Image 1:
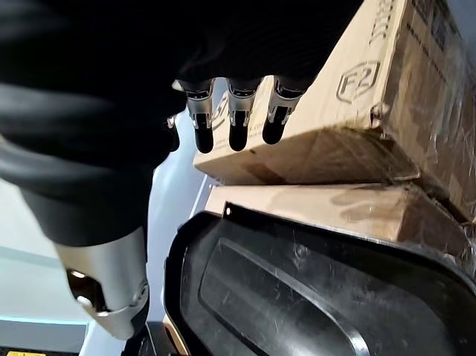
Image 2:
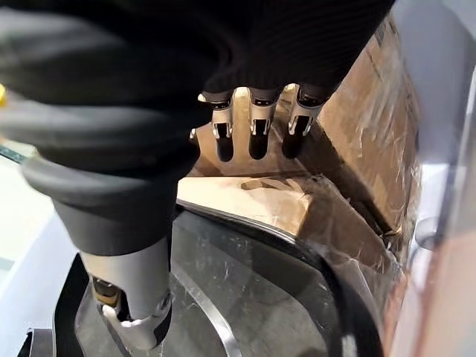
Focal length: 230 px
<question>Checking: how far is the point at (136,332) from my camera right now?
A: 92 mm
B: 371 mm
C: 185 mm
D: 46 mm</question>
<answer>A</answer>
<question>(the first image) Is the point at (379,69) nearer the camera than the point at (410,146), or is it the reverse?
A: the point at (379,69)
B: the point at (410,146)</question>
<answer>A</answer>
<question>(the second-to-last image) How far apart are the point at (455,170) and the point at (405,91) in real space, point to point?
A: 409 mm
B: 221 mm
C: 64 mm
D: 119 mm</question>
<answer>D</answer>
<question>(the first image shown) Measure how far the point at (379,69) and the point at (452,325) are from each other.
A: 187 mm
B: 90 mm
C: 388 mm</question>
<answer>A</answer>
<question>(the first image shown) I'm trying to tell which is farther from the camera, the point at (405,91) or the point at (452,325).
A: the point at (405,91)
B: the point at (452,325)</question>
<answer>A</answer>
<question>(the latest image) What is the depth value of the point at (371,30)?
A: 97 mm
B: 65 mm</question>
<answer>B</answer>
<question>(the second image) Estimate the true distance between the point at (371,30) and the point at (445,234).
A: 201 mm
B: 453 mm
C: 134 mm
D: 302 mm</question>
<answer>B</answer>
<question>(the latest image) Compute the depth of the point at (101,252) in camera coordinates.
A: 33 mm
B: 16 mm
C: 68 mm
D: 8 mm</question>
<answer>C</answer>
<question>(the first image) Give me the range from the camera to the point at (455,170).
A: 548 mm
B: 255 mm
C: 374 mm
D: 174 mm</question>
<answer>B</answer>
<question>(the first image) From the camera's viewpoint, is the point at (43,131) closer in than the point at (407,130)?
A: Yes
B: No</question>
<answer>A</answer>
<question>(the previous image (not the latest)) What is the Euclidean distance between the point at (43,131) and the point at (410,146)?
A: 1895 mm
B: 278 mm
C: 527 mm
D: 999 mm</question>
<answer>B</answer>
